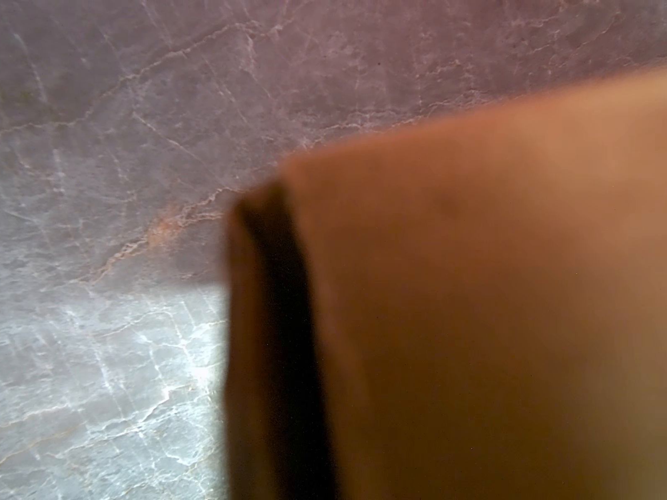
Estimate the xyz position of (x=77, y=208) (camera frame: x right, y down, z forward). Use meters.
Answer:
(-0.105, -0.016, 0.115)

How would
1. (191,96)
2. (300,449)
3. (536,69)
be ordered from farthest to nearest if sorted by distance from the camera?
(536,69), (191,96), (300,449)

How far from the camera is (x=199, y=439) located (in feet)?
0.474

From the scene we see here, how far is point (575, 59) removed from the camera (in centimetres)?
15.5

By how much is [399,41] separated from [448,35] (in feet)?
0.086

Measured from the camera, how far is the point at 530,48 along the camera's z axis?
148 mm

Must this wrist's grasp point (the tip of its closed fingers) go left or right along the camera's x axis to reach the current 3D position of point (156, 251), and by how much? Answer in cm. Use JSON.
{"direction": "left", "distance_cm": 7.7}

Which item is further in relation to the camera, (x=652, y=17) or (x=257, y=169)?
(x=652, y=17)

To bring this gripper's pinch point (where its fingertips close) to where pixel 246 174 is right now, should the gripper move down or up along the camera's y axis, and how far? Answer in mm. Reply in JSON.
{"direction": "up", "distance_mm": 82}

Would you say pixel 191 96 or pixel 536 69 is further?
pixel 536 69

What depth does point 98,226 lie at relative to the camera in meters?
0.117

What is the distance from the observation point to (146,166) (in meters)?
0.118

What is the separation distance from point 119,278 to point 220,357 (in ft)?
0.184

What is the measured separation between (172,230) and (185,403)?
0.265 feet

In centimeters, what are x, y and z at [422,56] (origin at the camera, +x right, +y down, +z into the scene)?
(4.3, -8.7, 13.6)

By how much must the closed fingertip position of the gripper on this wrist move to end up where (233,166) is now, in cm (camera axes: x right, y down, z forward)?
(-4.3, -8.5, 3.1)

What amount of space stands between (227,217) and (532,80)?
0.173m

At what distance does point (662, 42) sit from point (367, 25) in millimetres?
183

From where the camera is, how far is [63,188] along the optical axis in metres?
0.112

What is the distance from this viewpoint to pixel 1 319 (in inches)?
4.54

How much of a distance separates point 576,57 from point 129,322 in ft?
0.859

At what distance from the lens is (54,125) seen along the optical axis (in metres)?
0.108

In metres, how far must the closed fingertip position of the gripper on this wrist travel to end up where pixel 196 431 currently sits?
0.091

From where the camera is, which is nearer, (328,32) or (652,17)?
(328,32)

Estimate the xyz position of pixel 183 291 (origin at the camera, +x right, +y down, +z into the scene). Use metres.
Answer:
(-0.069, 0.018, 0.130)

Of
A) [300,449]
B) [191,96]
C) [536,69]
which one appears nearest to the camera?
[300,449]

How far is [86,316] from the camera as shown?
122 mm
